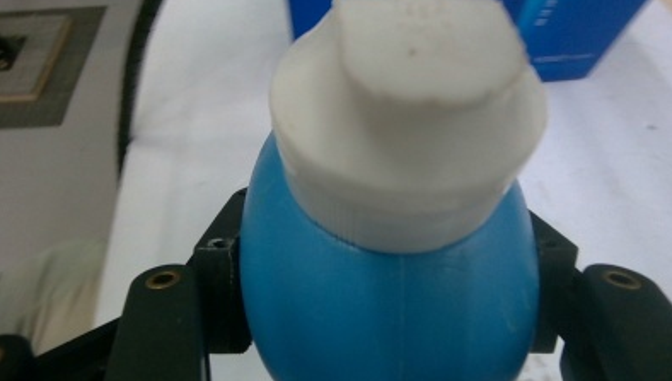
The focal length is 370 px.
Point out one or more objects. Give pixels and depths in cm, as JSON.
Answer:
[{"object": "bottle", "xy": [389, 299], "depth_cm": 5.9}]

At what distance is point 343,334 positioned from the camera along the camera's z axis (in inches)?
2.38

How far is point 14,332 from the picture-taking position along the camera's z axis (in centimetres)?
33.0

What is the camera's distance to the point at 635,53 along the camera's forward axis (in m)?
0.330

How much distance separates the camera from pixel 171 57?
34.0 centimetres

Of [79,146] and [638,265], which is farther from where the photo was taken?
[79,146]

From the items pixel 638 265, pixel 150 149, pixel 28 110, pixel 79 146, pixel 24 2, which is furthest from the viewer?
pixel 24 2

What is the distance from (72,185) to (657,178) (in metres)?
1.207

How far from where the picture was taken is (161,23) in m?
0.365

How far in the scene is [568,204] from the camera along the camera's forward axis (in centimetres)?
25.7

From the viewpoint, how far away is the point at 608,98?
0.304 metres

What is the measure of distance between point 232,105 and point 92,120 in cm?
105.3

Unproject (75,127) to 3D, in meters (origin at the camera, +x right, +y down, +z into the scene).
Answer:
(-0.789, -0.192, 1.108)

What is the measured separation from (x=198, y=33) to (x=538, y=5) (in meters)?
0.290

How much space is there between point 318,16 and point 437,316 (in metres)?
0.223

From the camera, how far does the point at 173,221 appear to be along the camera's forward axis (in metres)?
0.257

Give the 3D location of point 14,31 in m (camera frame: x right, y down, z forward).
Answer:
(-1.150, -0.568, 1.305)

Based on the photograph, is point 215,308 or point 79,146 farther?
point 79,146
